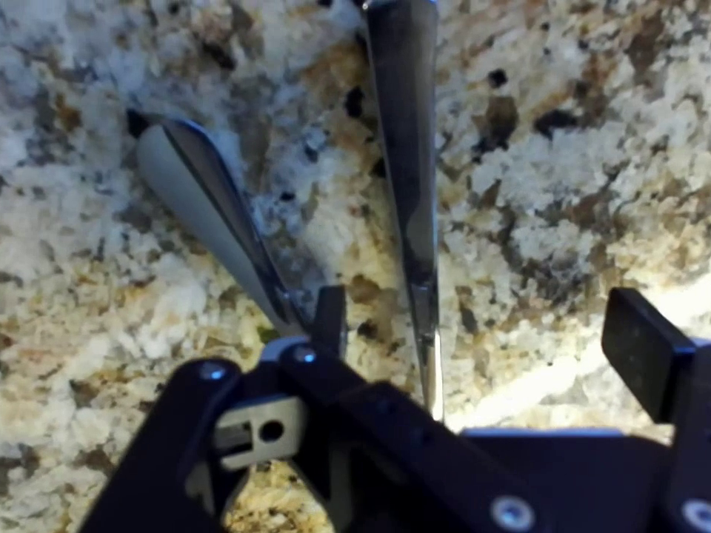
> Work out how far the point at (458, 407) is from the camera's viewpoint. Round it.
18 centimetres.
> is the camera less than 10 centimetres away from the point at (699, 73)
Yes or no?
No.
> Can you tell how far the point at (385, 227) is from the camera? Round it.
It's about 16 centimetres away.
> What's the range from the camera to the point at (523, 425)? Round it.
Roughly 18 centimetres from the viewpoint.
